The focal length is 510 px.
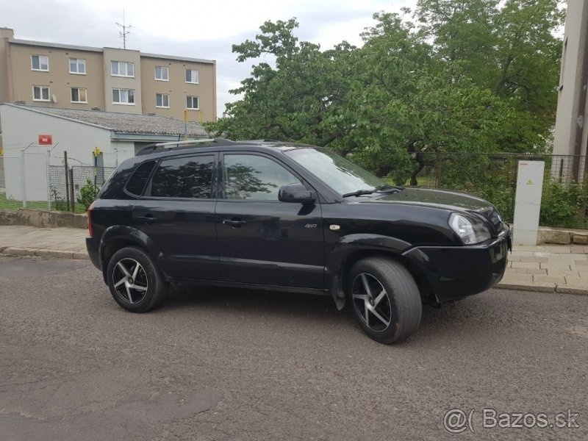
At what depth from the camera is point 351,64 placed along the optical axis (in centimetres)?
1165

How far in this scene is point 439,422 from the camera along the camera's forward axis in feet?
10.4

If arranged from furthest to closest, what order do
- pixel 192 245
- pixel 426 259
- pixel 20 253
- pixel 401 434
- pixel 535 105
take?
pixel 535 105
pixel 20 253
pixel 192 245
pixel 426 259
pixel 401 434

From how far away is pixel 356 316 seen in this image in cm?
463

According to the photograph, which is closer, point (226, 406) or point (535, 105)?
point (226, 406)

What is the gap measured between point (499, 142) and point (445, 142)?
17.8 metres

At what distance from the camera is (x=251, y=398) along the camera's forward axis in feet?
11.7

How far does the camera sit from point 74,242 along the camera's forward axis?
1068 cm

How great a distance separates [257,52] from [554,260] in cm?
789

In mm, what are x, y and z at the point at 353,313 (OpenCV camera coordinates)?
(575, 893, 4879)

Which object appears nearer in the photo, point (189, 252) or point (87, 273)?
point (189, 252)

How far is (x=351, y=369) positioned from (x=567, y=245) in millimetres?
6280

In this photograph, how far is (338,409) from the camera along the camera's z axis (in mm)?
3355

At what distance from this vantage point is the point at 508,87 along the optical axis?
103 feet

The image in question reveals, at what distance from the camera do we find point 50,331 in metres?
5.12

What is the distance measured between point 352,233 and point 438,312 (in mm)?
1503

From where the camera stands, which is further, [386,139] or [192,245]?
[386,139]

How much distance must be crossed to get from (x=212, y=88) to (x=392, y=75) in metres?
43.7

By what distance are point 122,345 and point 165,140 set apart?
894 inches

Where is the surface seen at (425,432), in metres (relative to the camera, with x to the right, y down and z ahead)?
(0.79, 1.27, 3.05)

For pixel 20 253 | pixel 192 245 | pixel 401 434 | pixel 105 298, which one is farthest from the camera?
pixel 20 253

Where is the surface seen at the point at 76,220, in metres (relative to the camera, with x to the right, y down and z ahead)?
(-5.46, -0.01, 12.72)

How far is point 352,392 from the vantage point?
359 centimetres
